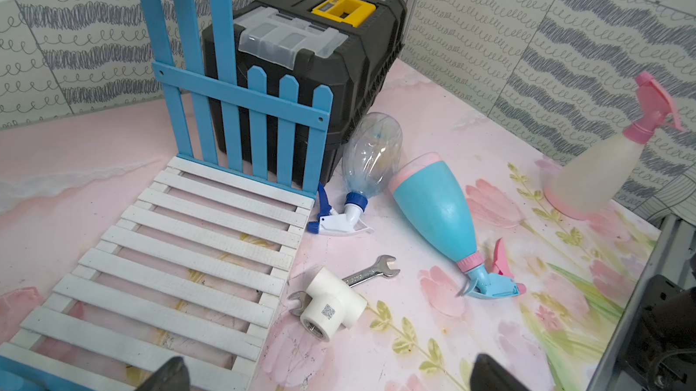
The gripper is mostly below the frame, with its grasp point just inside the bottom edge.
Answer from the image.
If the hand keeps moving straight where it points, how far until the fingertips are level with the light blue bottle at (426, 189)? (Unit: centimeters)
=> 29.1 cm along the approach axis.
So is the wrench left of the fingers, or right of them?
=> Easy: right.
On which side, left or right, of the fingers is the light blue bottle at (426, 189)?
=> Right, I think.
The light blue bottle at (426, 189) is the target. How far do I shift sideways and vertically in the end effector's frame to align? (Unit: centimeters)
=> Go 12.8 cm to the right and 6.8 cm down.
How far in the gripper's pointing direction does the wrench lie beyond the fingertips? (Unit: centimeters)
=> Close to 24.3 cm.
